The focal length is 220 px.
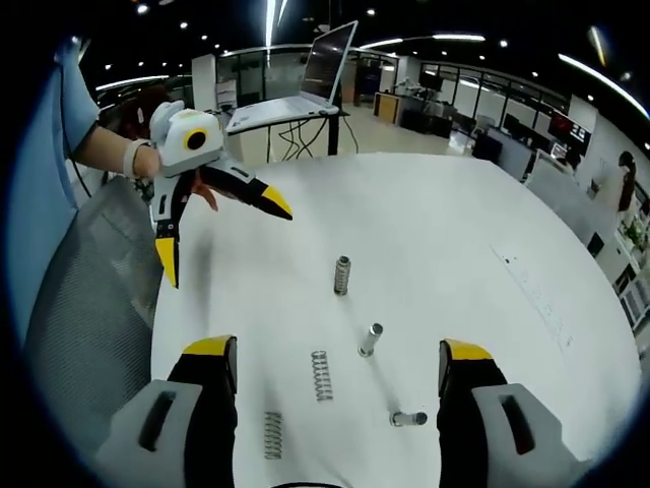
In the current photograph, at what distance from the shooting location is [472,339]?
0.213 meters

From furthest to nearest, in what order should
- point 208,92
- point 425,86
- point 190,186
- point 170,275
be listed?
point 208,92 → point 425,86 → point 190,186 → point 170,275

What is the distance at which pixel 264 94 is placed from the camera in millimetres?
4286

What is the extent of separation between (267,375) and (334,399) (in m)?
0.071

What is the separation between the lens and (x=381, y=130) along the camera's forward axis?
3589 mm

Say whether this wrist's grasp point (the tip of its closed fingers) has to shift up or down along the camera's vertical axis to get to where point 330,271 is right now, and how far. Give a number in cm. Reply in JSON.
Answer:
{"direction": "up", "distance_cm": 3.1}

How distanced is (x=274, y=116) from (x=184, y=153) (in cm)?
32.6

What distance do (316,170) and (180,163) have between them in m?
0.369

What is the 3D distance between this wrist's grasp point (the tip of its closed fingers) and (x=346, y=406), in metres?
0.098

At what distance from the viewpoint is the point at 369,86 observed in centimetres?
440.0

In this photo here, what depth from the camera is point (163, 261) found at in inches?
5.96

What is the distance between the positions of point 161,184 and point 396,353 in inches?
12.51

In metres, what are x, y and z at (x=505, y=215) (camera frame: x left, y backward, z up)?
(-0.449, -0.429, 0.089)

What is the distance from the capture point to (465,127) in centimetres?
378.3

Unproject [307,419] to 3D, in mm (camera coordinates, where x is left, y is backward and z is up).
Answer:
(25, -154, -160)

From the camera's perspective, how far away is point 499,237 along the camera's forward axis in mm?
360

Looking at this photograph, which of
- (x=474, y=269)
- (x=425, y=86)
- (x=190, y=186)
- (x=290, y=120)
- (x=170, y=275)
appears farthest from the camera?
(x=425, y=86)

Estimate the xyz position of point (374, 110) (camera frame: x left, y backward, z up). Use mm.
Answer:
(-967, -4361, 3336)

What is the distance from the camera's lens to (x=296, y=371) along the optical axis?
0.622 feet

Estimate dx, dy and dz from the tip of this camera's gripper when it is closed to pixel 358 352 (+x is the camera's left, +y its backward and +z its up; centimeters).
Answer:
(-2.1, -8.3, -4.7)

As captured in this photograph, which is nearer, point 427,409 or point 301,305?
point 427,409

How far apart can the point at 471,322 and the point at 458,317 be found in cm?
2.2

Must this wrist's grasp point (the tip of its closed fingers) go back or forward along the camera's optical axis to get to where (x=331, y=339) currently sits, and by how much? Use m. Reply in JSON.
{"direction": "forward", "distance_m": 0.093}

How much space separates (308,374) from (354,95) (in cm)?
610.8

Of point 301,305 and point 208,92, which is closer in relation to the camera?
point 301,305

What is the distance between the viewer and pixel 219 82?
377.1 centimetres

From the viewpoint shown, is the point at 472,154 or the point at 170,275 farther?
the point at 472,154
